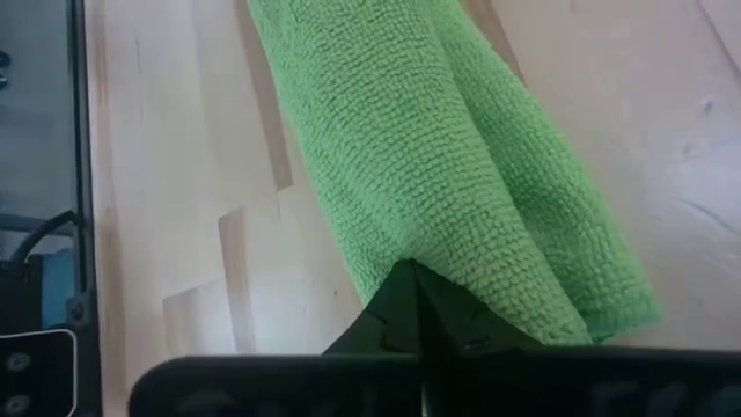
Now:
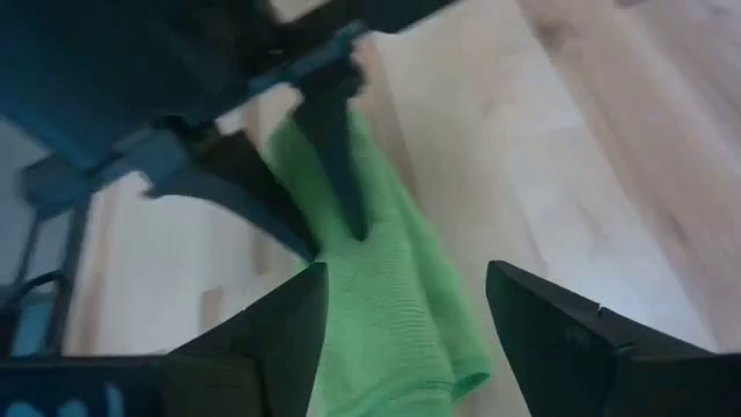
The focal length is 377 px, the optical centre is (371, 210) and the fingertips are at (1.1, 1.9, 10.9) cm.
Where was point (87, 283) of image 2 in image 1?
[101, 218]
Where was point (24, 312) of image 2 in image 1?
[46, 258]
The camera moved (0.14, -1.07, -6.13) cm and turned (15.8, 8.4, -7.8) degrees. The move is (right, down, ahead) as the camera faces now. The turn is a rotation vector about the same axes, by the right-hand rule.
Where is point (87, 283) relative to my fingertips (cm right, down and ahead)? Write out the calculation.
Same point in image 1: (101, 218)
Lens distortion: small
Corrected for the turn = (101, 218) rotated by (-15.8, -8.4, 7.8) degrees = (-11, 285)
Disparity in x = -11 − 87 = -98 px
Pixels from centre = -11 − 371 = -382 px
Depth = (focal length × move right − pixels from centre × move ahead) / disparity = (377 × 0.14 − (-382) × (-6.13)) / (-98) = (52.78 − 2341.66) / (-98) = -2288.88 / (-98) = 23.4 cm
Right of the camera ≈ -17.9 cm
Down from the camera ≈ 4.6 cm
Offset = (right, down, depth) − fingertips = (-17.9, 4.6, 23.4) − (1.1, 1.9, 10.9) = (-19.0, 2.7, 12.5) cm
Would closing now pinch that exact spot? no
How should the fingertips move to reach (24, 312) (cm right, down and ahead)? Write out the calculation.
Same point in image 1: (46, 258)
Lens distortion: small
Corrected for the turn = (46, 258) rotated by (-15.8, -8.4, 7.8) degrees = (-106, 326)
Disparity in x = -106 − 24 = -130 px
Pixels from centre = -106 − 371 = -477 px
Depth = (focal length × move right − pixels from centre × move ahead) / disparity = (377 × 0.14 − (-477) × (-6.13)) / (-130) = (52.78 − 2924.01) / (-130) = -2871.23 / (-130) = 22.1 cm
Right of the camera ≈ -20.6 cm
Down from the camera ≈ 6.0 cm
Offset = (right, down, depth) − fingertips = (-20.6, 6.0, 22.1) − (1.1, 1.9, 10.9) = (-21.7, 4.1, 11.2) cm
Would closing now pinch that exact spot? no
